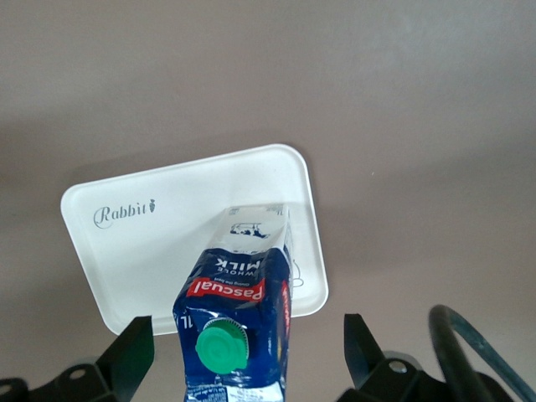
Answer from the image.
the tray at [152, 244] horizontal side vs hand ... left
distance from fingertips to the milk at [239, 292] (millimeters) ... 55
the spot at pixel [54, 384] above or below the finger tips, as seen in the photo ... below
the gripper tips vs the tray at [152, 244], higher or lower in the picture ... lower
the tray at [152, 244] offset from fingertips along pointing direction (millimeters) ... 240
